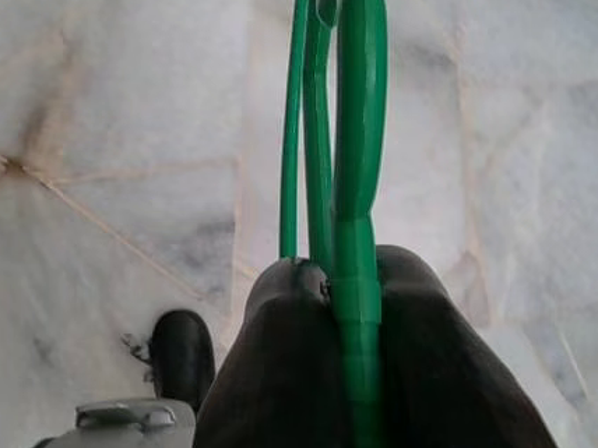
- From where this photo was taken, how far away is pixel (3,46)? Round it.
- 62 centimetres
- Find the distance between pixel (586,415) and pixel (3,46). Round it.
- 83 centimetres
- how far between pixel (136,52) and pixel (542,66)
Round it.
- 50 centimetres
